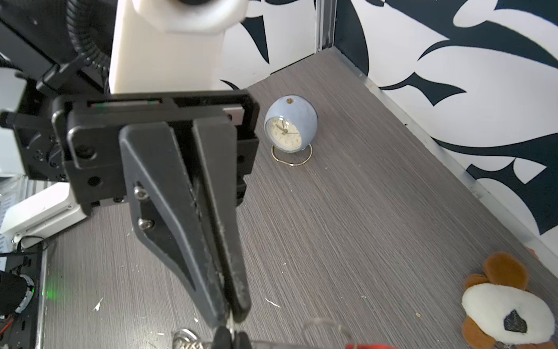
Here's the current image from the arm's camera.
how much farther the spot at (352, 54) is than the spot at (350, 321) (centimeters): 29.5
camera range to the spot at (33, 173) (centimeters): 18.6
spatial distance the spot at (19, 5) to the spot at (33, 173) (centimeters): 12.5
the spot at (393, 18) depth (centimeters): 51.4
lens-to-spot at (171, 160) distance (centimeters): 10.3
